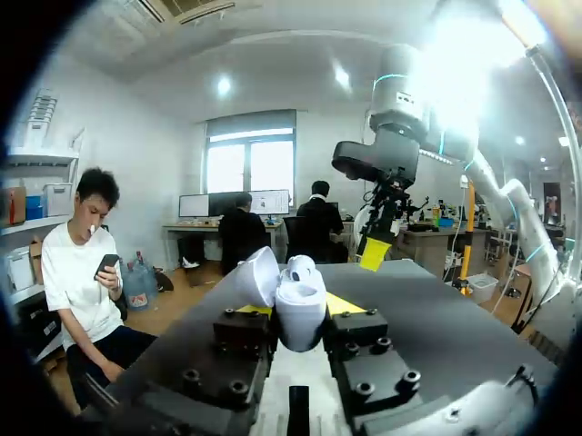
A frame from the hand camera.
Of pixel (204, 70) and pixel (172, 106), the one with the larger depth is pixel (172, 106).
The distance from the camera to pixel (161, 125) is 6.6 feet.
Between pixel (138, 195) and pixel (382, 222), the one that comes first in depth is pixel (382, 222).
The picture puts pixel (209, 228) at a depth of 7.1 feet.
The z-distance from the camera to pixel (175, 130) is 7.6 feet.
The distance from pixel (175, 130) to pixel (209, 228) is 5.8 feet.
